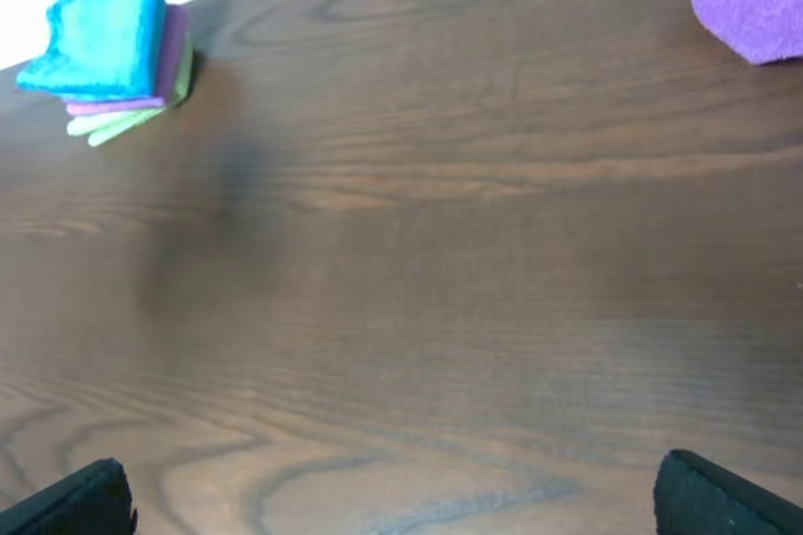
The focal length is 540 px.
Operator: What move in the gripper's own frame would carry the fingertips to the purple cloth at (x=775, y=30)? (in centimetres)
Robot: To touch the purple cloth at (x=775, y=30), the robot must shift its gripper 21.8cm to the right, 8.3cm up and 26.5cm forward.
